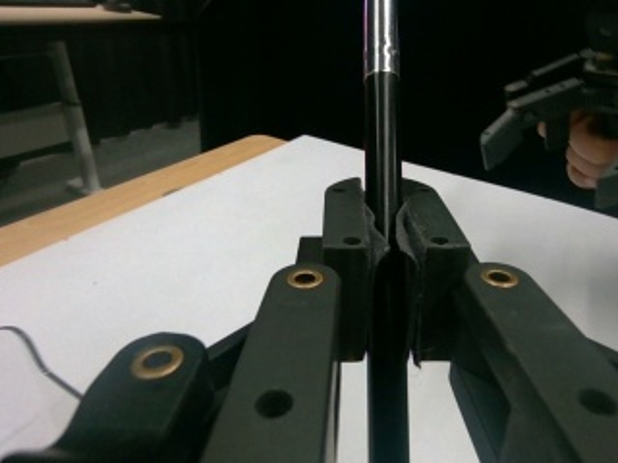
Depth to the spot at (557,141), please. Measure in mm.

288 mm

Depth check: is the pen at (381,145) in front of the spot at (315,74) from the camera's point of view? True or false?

true

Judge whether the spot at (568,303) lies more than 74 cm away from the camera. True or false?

false

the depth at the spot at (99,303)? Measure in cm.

33.3 cm

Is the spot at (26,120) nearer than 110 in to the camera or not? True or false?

true

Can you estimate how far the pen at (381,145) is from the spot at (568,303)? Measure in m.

0.327 m

